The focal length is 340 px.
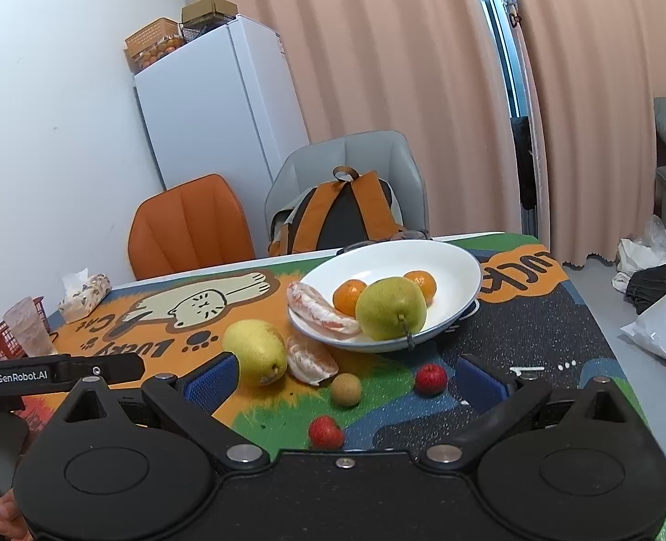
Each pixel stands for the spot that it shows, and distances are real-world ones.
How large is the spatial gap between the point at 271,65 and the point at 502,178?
1.123m

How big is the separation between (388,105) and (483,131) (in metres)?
0.447

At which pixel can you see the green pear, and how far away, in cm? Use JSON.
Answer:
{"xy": [390, 308], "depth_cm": 25.9}

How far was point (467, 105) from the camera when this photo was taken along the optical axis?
1.290m

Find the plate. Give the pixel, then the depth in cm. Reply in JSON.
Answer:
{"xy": [449, 265], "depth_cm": 37.0}

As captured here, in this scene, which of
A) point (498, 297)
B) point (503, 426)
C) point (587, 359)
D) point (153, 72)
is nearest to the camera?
point (503, 426)

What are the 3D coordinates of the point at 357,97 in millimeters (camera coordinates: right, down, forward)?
(106, -788, 1403)

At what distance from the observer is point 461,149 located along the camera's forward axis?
1376 millimetres

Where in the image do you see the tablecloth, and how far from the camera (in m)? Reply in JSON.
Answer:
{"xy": [541, 338], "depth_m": 0.261}

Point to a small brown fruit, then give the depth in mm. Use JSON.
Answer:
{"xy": [346, 389], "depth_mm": 256}

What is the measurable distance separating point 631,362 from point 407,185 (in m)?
1.086

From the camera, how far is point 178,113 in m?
1.117

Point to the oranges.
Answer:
[349, 295]

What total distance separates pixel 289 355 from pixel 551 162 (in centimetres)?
154.5

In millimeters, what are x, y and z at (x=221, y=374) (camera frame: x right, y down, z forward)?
(-40, 37, 113)

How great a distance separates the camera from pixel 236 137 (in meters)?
1.131

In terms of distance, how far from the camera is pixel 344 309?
346 millimetres

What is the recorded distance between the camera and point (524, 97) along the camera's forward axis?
1.265 m

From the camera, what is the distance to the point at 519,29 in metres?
1.019

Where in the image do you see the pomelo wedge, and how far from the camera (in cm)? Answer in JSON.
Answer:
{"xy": [322, 313], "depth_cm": 32.4}

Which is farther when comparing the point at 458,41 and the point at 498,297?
the point at 458,41

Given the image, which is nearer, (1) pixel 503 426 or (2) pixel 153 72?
(1) pixel 503 426

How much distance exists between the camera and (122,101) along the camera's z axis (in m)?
1.054
